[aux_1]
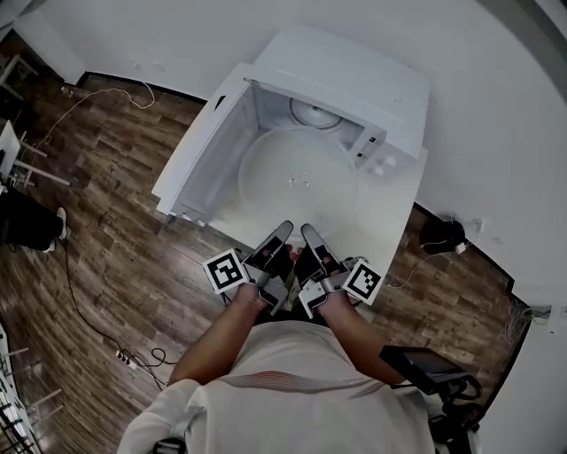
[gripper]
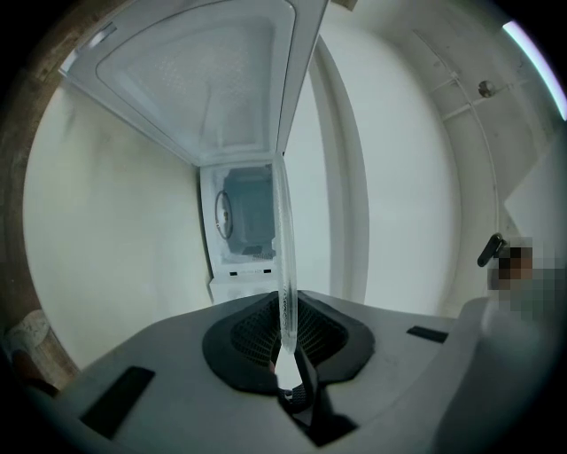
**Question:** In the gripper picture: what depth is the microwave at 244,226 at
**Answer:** 636 mm

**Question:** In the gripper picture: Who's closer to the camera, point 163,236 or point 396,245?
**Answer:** point 163,236

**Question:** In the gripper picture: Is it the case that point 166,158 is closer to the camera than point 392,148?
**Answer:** yes

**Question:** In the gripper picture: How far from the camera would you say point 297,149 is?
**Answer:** 739 mm

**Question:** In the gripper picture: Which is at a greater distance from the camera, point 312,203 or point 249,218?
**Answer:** point 312,203

